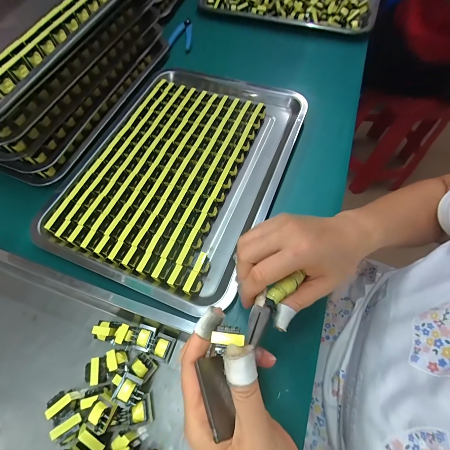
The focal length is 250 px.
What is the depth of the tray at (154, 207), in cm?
38.0
